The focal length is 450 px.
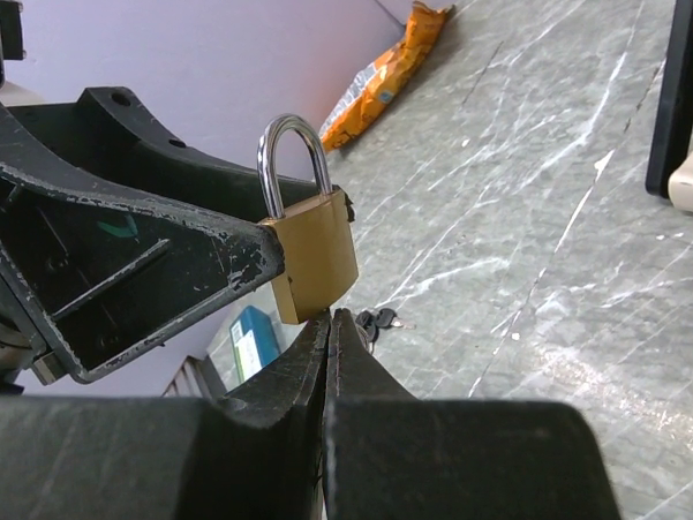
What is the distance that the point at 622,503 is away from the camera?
0.827 feet

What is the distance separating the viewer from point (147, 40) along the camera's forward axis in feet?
2.168

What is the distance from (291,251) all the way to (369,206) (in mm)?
491

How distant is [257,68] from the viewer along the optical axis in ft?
2.443

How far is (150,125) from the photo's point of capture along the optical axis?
185 millimetres

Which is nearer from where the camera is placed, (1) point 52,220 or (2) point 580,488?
(2) point 580,488

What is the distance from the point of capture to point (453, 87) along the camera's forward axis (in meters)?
0.599

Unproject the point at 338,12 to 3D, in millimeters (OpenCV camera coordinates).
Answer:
(-14, -432, 786)

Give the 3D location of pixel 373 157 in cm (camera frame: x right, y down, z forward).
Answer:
(3.9, -15.2, 67.1)

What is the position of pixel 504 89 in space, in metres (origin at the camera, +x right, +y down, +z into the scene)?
(0.182, -0.196, 0.517)

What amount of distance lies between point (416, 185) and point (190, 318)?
45.4cm

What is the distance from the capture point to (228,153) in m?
0.754

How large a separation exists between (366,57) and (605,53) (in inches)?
19.17

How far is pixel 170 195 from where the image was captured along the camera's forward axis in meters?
0.177

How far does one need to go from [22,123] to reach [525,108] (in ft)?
1.472

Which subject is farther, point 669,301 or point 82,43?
point 82,43

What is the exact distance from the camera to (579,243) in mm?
351

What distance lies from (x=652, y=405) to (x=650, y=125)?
0.730ft

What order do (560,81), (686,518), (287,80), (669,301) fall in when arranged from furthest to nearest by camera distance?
(287,80), (560,81), (669,301), (686,518)

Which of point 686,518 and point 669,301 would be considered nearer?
point 686,518

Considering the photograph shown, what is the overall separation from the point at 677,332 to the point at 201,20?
2.371ft

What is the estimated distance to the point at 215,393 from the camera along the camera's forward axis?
690 mm

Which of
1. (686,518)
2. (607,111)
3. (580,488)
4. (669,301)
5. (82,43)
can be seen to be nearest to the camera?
(580,488)
